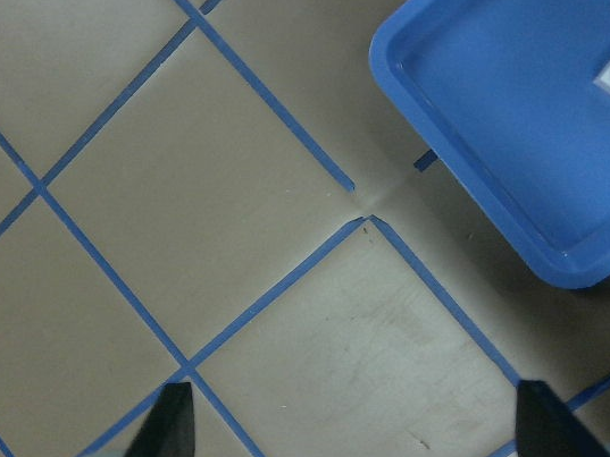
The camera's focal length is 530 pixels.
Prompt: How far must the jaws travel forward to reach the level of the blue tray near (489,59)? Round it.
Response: 31 cm more.

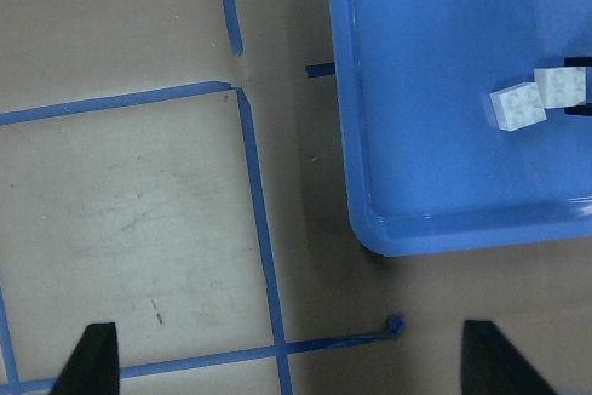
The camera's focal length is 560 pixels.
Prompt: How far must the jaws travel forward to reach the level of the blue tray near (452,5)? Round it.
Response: 32 cm more.

